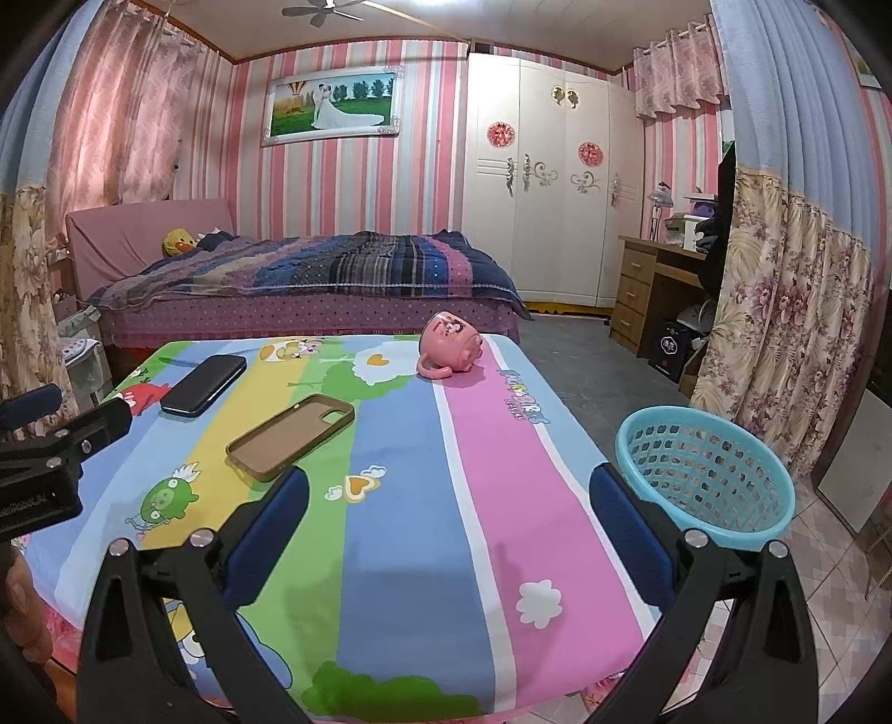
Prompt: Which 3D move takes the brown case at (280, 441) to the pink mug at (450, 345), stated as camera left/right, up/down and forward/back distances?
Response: Right by 18.4 cm; up by 10.9 cm; forward by 14.7 cm.

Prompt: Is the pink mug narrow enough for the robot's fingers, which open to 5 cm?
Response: No.

